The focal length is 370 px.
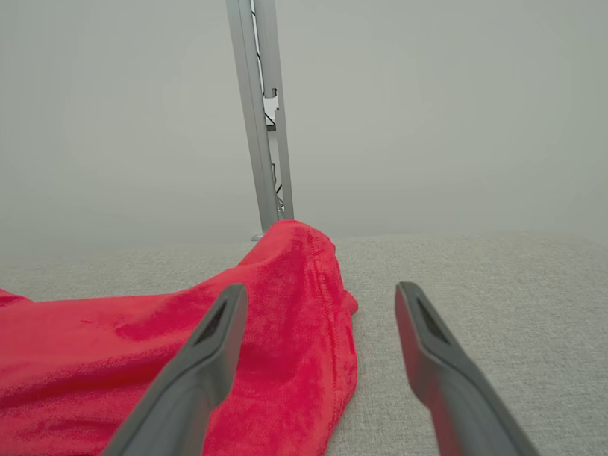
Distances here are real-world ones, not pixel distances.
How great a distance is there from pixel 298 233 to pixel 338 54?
449 millimetres

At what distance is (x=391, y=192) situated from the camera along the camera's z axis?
28.00 inches

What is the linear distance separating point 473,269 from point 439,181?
381 mm

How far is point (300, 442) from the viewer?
179mm

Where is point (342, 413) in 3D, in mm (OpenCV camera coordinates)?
(21, 105, 199)

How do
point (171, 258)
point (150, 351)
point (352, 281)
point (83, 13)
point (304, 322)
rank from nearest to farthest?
point (150, 351) → point (304, 322) → point (352, 281) → point (171, 258) → point (83, 13)

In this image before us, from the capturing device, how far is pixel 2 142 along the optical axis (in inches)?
26.95

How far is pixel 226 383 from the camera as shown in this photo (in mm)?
82

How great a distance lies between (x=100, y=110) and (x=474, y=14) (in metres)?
0.63

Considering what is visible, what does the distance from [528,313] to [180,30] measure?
0.62 meters

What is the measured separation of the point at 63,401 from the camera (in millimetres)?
190

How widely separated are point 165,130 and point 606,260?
66.5cm

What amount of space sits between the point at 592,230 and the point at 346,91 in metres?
0.57

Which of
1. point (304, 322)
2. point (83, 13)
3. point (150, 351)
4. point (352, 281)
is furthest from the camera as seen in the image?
point (83, 13)

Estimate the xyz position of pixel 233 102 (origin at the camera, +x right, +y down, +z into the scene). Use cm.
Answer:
(-12.0, -21.1, 64.7)

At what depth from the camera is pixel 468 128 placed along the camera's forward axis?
65.4 cm

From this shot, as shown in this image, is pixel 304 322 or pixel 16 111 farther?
pixel 16 111

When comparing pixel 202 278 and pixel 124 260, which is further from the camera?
pixel 124 260

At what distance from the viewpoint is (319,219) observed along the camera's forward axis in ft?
2.43

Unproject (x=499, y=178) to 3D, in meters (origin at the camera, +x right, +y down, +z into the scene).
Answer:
(0.366, -0.092, 0.689)

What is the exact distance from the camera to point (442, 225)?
735 millimetres

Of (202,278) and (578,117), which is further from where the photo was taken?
(578,117)

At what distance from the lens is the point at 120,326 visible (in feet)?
0.80
